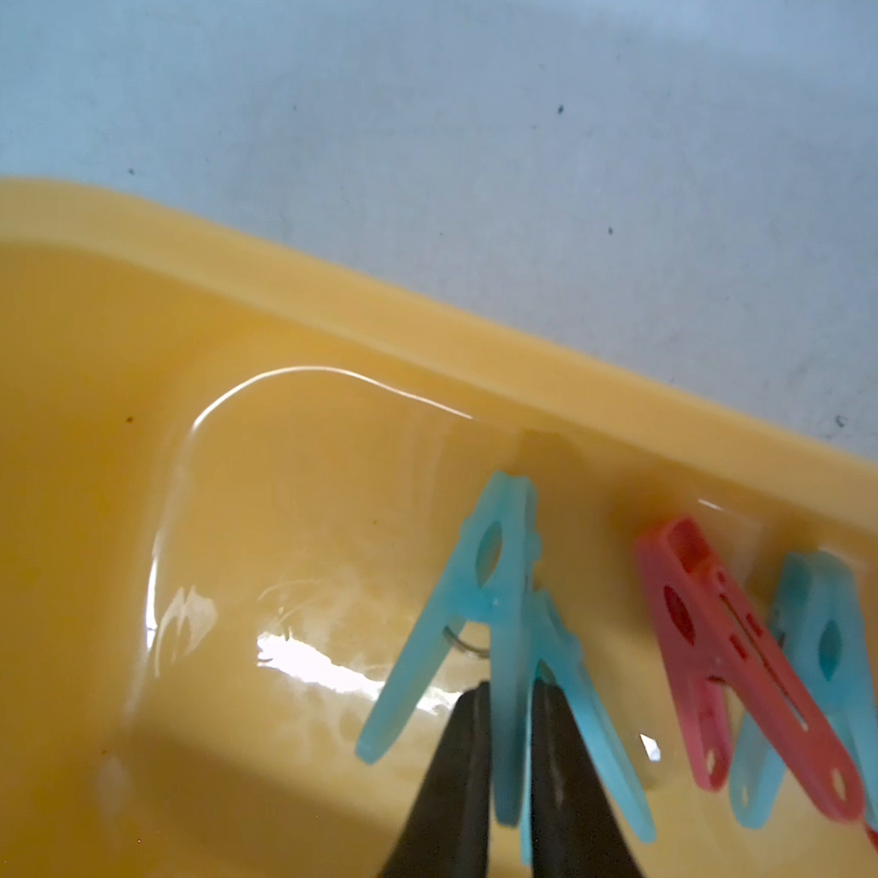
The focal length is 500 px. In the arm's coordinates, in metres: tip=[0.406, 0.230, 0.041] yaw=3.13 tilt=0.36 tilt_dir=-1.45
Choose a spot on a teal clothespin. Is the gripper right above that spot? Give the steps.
Teal clothespin: at (494, 571)
Going straight down, the gripper lands at: (518, 716)
Offset right in the picture ≈ -0.006 m
Offset up in the picture ≈ 0.022 m
Picture right, in the arm's axes = (cos(yaw), sin(yaw)) = (cos(3.13), sin(3.13)) = (-1.000, 0.012)
Picture up, in the arm's axes = (-sin(yaw), cos(yaw)) = (-0.012, -1.000)
Move = offset right * picture right + offset up * picture up = -0.006 * (-1.000, 0.012) + 0.022 * (-0.012, -1.000) = (0.006, -0.022) m
Target = tip + move = (0.406, 0.230) + (0.006, -0.022) = (0.412, 0.208) m
Distance to move = sqrt(0.006^2 + (-0.022)^2) = 0.023 m
Lined up (within 0.02 m)? 0.023 >= 0.02, so no
